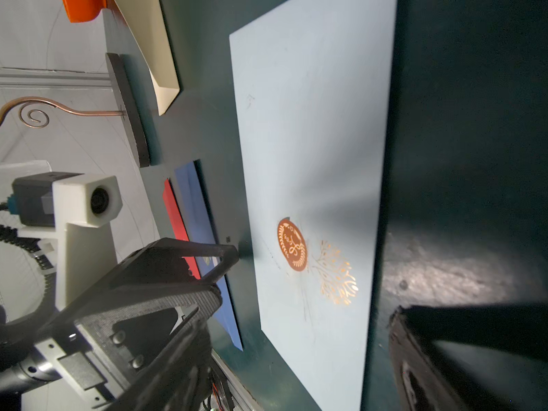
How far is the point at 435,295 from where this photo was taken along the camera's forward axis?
0.251 ft

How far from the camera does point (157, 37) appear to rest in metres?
0.224

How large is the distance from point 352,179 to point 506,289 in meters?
0.057

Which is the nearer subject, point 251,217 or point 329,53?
point 329,53

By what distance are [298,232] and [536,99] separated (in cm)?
10.5

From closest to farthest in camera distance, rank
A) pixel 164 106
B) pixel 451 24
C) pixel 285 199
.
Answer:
pixel 451 24, pixel 285 199, pixel 164 106

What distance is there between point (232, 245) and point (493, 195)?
0.633 ft

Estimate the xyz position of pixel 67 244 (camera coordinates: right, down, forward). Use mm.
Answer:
(-130, 23, 161)

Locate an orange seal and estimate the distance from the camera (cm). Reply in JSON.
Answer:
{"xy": [291, 245], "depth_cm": 14.2}

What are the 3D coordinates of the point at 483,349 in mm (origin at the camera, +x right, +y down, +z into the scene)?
(67, 43, 68)

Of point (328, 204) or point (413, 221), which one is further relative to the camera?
point (328, 204)

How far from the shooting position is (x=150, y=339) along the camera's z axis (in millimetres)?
169

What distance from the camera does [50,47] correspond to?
61.2cm

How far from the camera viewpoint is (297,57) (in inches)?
4.06

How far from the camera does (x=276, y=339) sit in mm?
195

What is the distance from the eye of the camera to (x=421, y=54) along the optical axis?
63 mm

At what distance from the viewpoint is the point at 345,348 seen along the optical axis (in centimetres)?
12.4
